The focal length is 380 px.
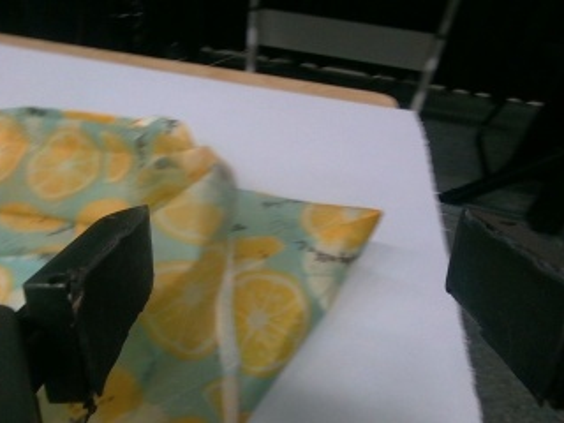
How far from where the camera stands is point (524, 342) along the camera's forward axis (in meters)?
0.076

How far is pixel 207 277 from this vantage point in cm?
17.2

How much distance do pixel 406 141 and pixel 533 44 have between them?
1.662m

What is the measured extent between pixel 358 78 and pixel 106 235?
6.958ft

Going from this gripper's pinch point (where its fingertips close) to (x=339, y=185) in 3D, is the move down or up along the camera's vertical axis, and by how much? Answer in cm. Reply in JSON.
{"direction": "up", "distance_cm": 2.6}

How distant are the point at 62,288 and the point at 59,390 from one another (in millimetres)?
21

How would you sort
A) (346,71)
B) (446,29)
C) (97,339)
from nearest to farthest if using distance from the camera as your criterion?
1. (97,339)
2. (446,29)
3. (346,71)

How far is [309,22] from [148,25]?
31.65 inches

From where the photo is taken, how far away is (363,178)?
30.9 centimetres

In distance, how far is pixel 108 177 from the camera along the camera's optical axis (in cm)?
23.1

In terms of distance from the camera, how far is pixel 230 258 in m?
0.192

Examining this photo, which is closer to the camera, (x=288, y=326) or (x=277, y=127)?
(x=288, y=326)

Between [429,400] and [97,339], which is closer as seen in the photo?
[97,339]

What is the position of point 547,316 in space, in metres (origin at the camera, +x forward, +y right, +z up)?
(0.070, 0.047, -0.019)

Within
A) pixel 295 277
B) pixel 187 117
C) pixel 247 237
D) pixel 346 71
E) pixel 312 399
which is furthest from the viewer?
pixel 346 71

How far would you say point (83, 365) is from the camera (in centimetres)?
6.5

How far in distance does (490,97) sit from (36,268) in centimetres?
217.4

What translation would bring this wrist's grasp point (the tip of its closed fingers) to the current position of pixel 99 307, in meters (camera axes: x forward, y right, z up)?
(-0.045, -0.036, -0.011)

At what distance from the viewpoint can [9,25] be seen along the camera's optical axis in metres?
1.244

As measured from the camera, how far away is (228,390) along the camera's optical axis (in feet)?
0.515

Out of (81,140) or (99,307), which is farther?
(81,140)

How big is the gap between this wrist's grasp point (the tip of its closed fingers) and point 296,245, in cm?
9.7

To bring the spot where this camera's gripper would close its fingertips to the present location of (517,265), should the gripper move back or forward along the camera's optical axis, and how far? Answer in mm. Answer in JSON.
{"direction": "back", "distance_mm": 36}

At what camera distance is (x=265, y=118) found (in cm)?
36.7

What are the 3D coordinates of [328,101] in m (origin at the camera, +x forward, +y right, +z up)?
(0.407, 0.049, 0.116)

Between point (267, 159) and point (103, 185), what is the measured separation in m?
0.133

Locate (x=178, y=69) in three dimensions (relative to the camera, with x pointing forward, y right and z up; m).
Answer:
(0.478, -0.131, 0.180)
